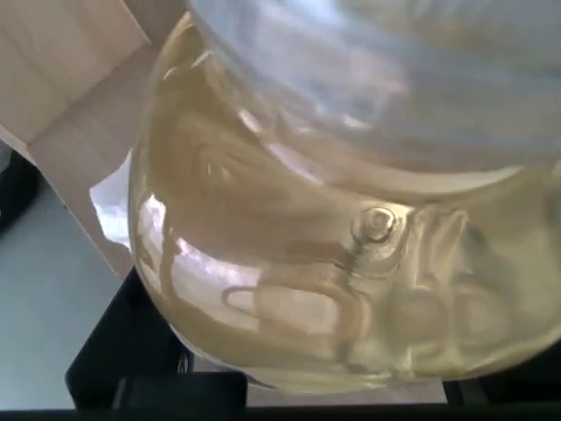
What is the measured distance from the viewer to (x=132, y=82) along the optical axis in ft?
2.44

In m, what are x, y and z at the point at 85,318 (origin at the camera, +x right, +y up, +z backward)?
(-0.689, -0.383, -1.323)

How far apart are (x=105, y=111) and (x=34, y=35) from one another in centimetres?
17.2

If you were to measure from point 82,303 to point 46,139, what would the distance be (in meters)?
0.85

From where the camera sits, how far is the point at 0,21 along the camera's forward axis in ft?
2.04

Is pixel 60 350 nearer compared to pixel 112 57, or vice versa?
pixel 112 57

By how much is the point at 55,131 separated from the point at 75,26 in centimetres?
20.0

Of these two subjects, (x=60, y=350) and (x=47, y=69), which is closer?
(x=47, y=69)

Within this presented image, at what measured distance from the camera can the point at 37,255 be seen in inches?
60.75

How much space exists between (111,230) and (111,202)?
34mm

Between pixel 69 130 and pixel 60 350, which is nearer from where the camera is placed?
pixel 69 130

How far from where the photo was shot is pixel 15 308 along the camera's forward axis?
4.659 ft

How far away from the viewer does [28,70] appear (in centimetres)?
67.5

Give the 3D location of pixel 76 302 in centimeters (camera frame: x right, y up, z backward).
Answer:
(-74.8, -33.7, -137.0)

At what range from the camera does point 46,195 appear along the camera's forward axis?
173.3 centimetres

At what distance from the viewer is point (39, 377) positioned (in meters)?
1.24

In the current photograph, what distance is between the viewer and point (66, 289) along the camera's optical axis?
1415 mm

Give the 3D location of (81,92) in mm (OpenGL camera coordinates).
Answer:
(-403, 238, -754)

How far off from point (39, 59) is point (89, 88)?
101 mm

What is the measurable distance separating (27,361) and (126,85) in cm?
110.0

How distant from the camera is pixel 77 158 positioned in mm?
653
